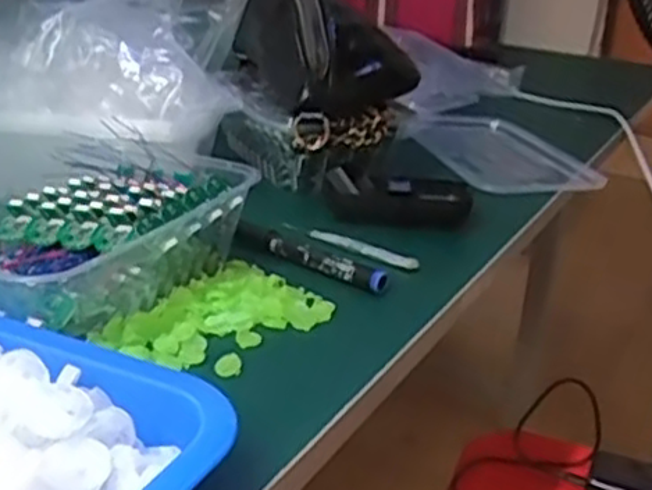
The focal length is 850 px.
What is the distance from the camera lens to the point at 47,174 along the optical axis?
62.9 cm

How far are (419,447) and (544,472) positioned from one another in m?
0.805

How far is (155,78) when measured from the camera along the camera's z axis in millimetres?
604

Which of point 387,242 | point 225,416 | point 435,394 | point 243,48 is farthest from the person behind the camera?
point 435,394

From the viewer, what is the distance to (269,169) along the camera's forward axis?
0.716 meters

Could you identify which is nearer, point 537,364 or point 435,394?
point 435,394

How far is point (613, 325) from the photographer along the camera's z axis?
1715mm

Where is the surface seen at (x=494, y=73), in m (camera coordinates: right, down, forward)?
(0.192, -0.196, 0.960)

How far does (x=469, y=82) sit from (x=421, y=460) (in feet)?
2.844

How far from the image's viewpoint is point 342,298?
0.520 meters

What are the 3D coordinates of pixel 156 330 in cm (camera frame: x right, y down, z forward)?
(-9.2, 4.6, 46.2)

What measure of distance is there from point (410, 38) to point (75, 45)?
0.402 m

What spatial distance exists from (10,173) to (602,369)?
1490mm

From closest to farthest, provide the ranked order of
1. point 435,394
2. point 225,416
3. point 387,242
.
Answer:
1. point 225,416
2. point 387,242
3. point 435,394

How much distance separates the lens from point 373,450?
4.919ft

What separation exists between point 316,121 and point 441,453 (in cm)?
105.9

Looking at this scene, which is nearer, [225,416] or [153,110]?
[225,416]

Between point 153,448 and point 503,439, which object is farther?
point 503,439

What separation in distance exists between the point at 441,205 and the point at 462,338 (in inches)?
41.96

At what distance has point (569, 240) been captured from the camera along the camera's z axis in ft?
4.763

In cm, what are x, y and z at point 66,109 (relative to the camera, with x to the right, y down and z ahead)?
(-18.8, -9.8, 61.8)

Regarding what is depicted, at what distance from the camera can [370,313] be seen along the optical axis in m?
0.511

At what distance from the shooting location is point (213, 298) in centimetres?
49.3
